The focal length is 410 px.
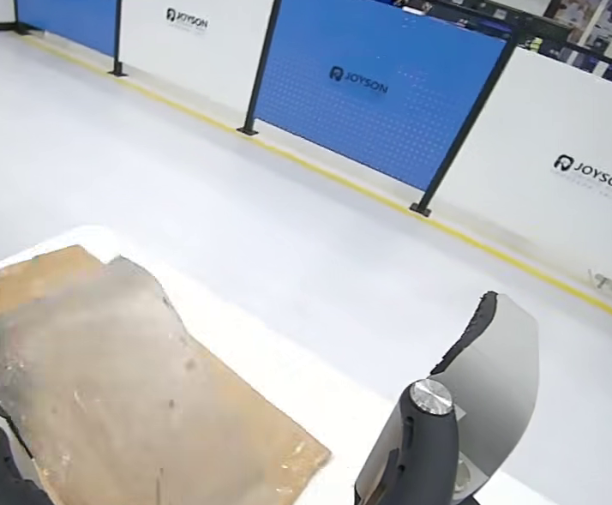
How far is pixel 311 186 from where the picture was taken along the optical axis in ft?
9.044

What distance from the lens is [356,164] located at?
10.611ft

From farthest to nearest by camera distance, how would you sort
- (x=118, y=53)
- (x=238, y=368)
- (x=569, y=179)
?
1. (x=118, y=53)
2. (x=569, y=179)
3. (x=238, y=368)

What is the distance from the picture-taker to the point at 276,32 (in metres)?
2.971

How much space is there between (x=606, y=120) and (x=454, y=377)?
2962mm

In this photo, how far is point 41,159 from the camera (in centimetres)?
205.2

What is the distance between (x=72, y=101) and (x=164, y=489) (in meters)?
3.204

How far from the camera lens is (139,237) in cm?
177.8

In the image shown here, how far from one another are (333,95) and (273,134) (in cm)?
58.7

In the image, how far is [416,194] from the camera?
312.4 cm

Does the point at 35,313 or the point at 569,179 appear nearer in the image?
the point at 35,313

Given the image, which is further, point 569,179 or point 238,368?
point 569,179

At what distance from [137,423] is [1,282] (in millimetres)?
190

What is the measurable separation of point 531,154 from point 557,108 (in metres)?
0.283

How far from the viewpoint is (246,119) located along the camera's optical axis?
3284mm

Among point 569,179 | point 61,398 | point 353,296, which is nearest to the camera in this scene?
point 61,398

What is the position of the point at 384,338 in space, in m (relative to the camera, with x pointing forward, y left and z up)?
(1.763, -0.306, -0.365)

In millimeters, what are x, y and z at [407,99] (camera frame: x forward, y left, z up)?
(2825, -628, 982)

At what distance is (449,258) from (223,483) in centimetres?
243.8

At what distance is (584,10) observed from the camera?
3.976 metres

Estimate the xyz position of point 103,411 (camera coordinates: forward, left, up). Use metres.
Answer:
(0.265, 0.143, -0.111)

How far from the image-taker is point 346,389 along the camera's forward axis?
0.569m

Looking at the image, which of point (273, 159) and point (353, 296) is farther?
point (273, 159)
